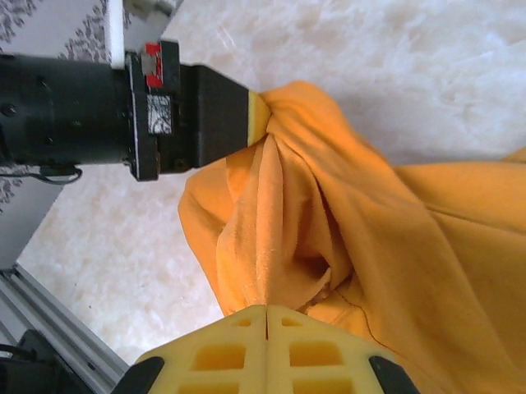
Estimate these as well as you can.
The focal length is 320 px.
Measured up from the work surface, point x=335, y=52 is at 0 mm.
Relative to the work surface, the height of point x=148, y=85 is 213 mm.
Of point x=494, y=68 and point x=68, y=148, point x=494, y=68 is lower.
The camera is 284 mm above the work surface.
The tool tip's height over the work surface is 195 mm.
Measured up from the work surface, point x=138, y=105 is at 211 mm.
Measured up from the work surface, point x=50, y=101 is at 230 mm.
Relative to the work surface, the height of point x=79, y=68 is 227 mm.
